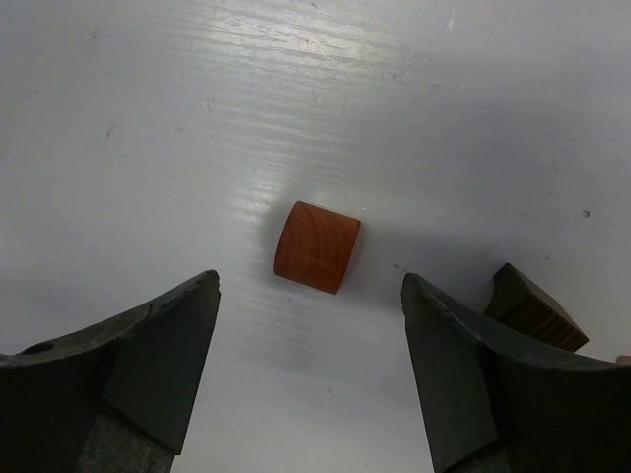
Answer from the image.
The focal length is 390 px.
To shift the view from the dark brown block at pixel x=520, y=305 toward the small reddish rounded block at pixel x=318, y=236, should the camera pan right or left?
Answer:
Left
In the camera image, the dark brown block at pixel x=520, y=305 is absent from which side of the small reddish rounded block at pixel x=318, y=236: left or right?
Answer:
Left
